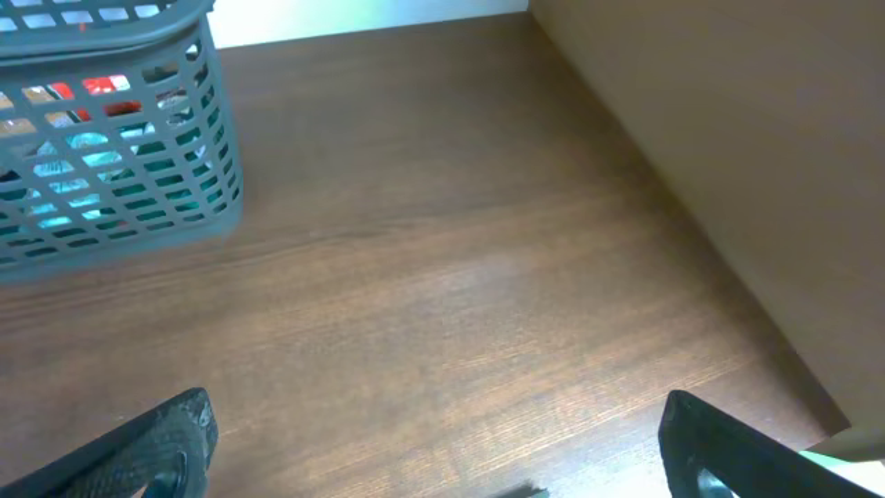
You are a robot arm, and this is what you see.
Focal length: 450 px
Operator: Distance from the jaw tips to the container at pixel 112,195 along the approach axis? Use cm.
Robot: It's 31.6 cm.
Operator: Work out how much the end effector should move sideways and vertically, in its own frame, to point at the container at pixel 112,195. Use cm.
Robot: Go 30.0 cm to the left and 5.4 cm down.
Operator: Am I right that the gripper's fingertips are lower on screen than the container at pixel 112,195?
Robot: Yes.
